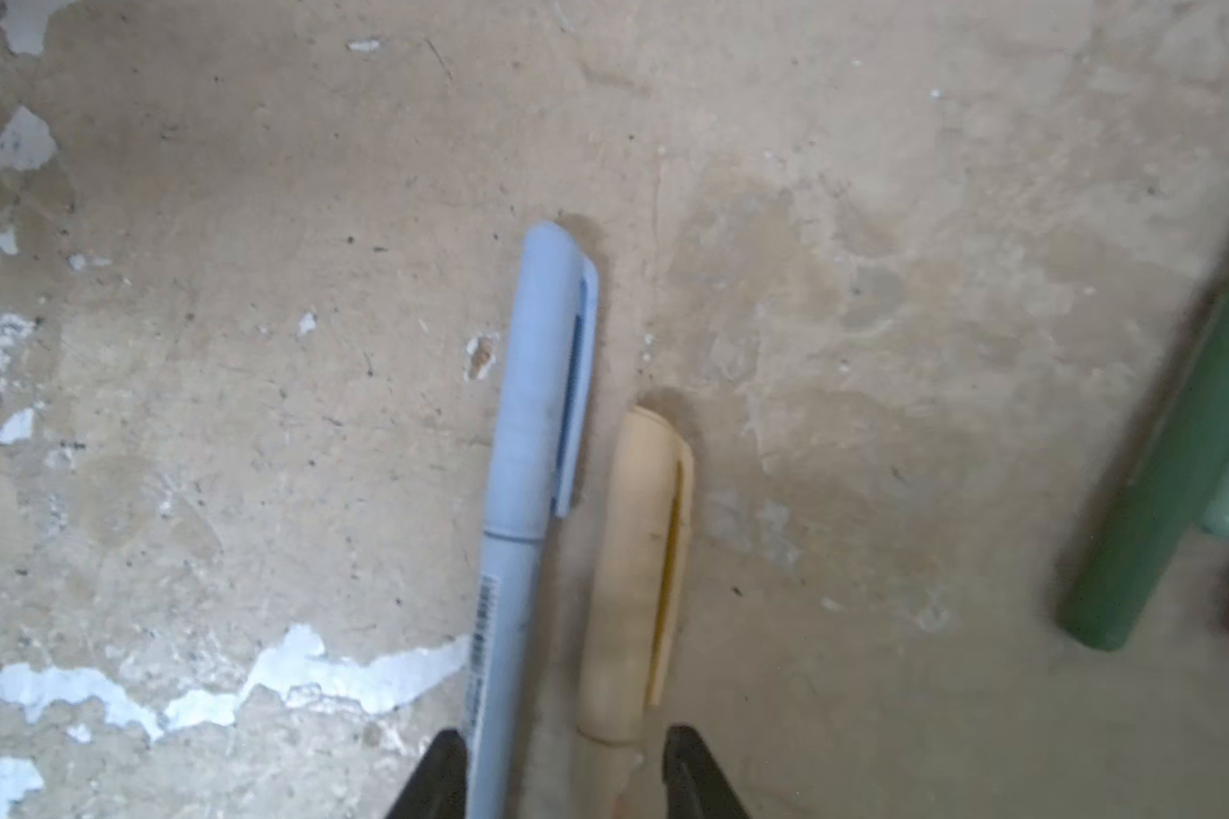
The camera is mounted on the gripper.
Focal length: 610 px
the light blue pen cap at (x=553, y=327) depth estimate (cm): 11.8
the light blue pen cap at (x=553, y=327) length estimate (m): 0.056
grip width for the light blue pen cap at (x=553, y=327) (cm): 1.8
